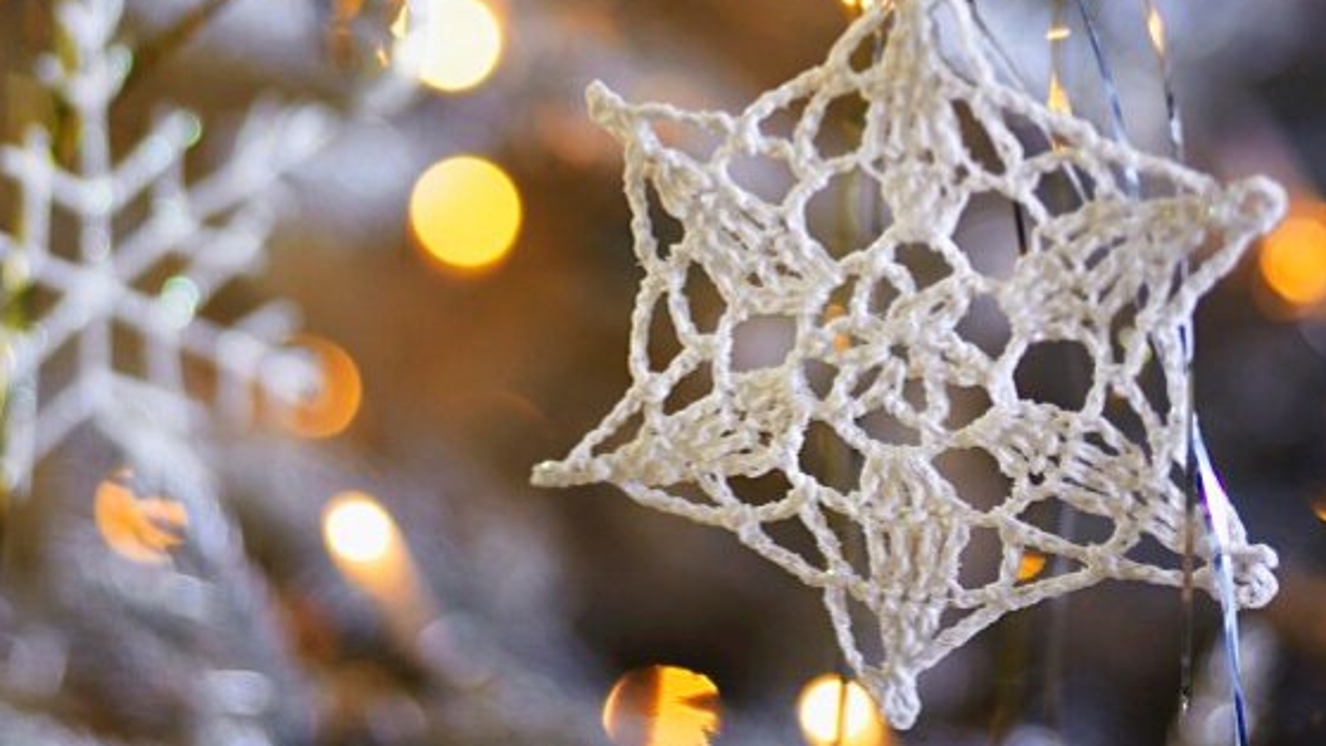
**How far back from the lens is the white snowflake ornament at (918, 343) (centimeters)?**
Roughly 28.4 cm

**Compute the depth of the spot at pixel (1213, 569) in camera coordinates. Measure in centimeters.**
Roughly 28.0 cm

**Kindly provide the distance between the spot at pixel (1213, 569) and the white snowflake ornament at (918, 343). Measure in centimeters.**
Roughly 3.9 cm

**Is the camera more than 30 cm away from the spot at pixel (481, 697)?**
Yes

